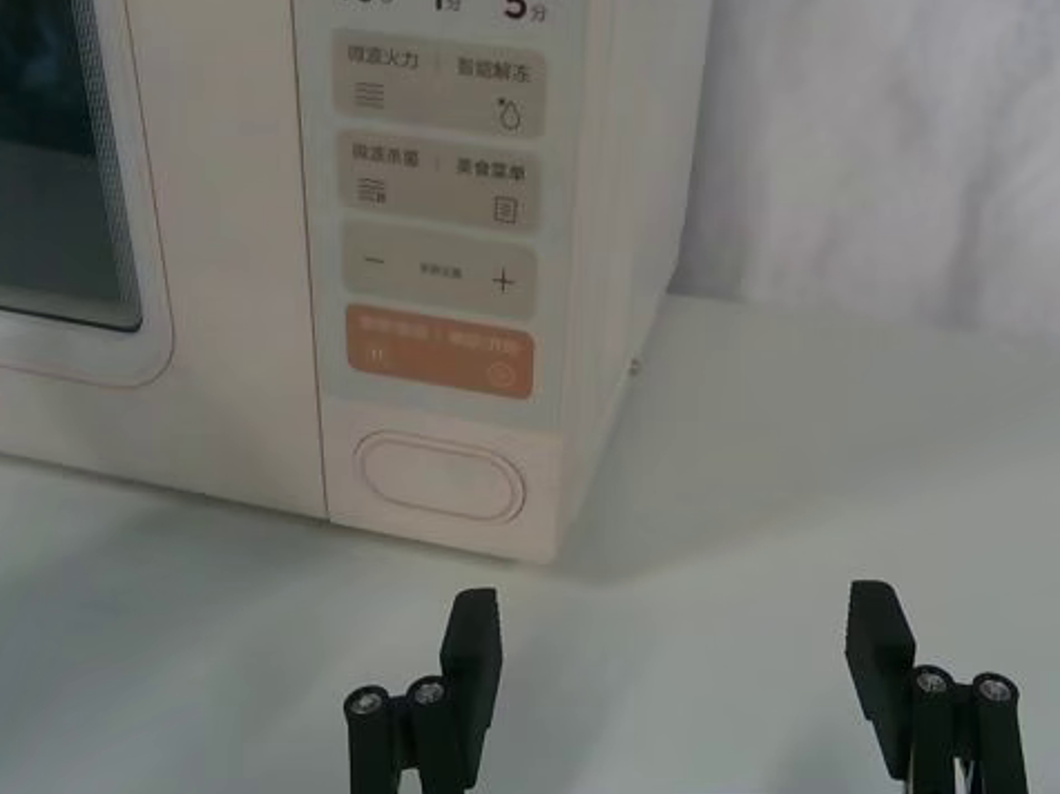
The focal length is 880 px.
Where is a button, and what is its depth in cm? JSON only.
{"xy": [438, 478], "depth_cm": 28.1}
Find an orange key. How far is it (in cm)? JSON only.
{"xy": [438, 355], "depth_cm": 26.1}
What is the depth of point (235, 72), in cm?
23.6
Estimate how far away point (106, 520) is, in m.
0.306
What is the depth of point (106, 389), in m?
0.293
